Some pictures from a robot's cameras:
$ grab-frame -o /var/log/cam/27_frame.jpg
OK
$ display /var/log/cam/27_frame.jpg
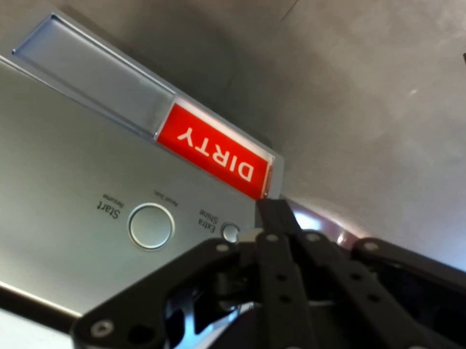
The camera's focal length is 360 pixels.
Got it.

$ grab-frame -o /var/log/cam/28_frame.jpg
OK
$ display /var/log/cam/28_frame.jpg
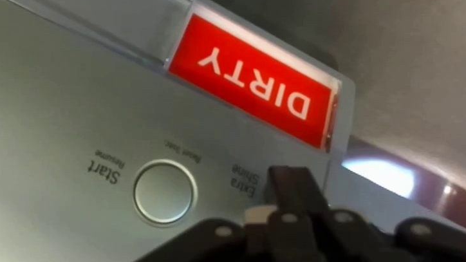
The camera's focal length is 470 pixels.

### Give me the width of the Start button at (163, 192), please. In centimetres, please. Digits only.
2.2

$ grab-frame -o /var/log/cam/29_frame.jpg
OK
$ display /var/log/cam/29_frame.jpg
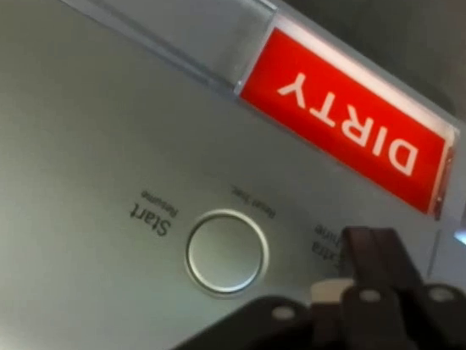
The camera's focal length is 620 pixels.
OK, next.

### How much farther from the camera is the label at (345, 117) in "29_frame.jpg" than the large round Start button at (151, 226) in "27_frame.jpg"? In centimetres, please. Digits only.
3.6

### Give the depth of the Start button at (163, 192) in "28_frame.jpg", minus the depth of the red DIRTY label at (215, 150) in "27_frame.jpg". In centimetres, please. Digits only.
-5.9

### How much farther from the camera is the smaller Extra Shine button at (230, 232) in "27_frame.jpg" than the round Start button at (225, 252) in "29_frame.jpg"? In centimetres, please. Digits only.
2.8

